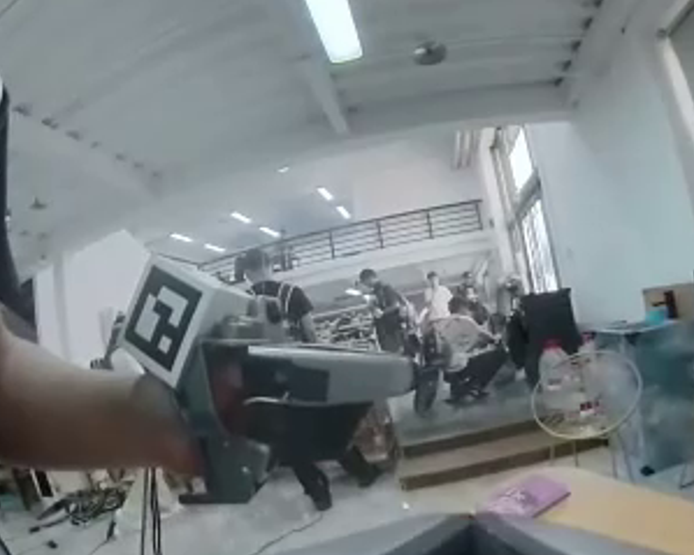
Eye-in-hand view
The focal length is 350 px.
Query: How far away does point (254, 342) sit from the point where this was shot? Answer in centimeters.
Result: 22.3 centimeters.
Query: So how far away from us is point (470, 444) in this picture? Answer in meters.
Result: 2.244 meters.
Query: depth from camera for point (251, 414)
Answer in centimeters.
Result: 20.4 centimeters.
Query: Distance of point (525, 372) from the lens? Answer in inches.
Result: 103.4 inches.
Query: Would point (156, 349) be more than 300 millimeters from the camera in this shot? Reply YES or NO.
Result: NO.
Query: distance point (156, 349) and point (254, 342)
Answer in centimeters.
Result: 5.9 centimeters.
